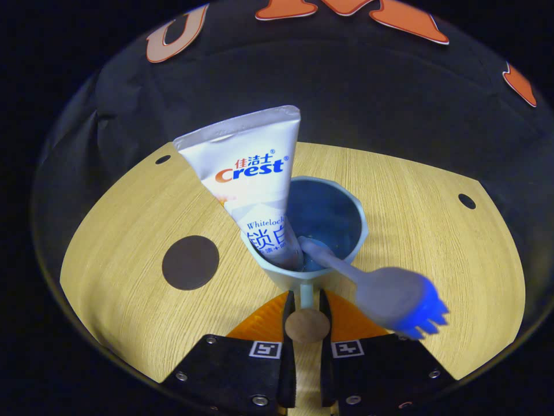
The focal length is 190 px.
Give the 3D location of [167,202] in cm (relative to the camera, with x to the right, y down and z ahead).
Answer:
(-22.6, -1.4, 33.0)

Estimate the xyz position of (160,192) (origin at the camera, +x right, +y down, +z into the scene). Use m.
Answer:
(-0.269, -0.042, 0.360)

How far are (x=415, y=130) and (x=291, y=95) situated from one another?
0.921 feet

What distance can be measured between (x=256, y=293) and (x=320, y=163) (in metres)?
0.304

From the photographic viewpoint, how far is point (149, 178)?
1.358ft

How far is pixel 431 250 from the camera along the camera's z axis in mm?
194

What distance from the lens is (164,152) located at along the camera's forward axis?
20.62 inches

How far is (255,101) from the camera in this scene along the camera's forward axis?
1.195 feet

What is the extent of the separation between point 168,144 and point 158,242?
50.4 centimetres

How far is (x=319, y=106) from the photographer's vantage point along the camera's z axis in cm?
32.8

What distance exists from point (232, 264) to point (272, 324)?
142mm

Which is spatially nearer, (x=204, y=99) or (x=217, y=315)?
(x=217, y=315)

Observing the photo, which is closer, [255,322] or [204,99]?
[255,322]

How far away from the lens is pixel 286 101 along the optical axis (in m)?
0.345

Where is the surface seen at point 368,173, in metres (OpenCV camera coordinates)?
(0.183, -0.082, 0.337)

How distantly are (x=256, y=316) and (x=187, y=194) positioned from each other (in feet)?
1.014

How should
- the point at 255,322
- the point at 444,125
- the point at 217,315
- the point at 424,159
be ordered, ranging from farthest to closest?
the point at 424,159 > the point at 444,125 > the point at 217,315 > the point at 255,322

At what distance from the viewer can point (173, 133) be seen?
0.506 meters

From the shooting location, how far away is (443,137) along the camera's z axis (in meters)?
0.251

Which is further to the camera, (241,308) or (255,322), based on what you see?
(241,308)

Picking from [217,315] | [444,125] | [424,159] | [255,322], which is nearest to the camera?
[255,322]

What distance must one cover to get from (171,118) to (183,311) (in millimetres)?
569

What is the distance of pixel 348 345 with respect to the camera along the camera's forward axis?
0.058 m
